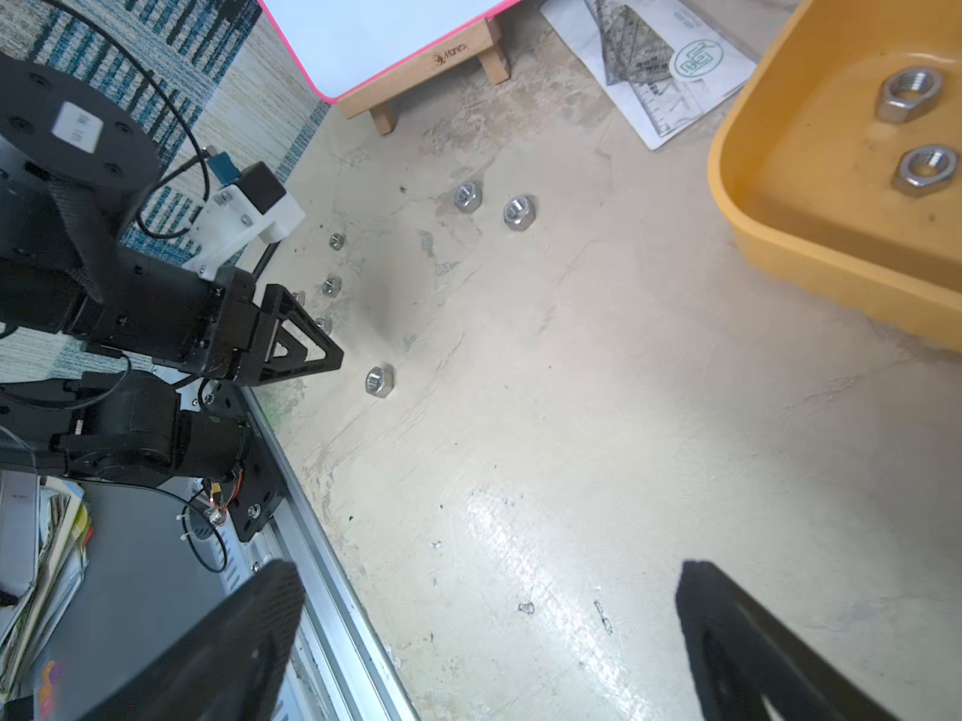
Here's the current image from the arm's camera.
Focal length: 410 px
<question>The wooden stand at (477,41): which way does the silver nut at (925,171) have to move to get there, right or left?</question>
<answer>left</answer>
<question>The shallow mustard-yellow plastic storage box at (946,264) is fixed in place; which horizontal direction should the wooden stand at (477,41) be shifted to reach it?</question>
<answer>right</answer>
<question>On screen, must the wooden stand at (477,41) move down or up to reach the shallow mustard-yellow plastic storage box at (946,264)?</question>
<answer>down</answer>
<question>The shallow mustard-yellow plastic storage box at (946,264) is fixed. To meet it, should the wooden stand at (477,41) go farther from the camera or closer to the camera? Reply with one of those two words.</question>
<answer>closer</answer>
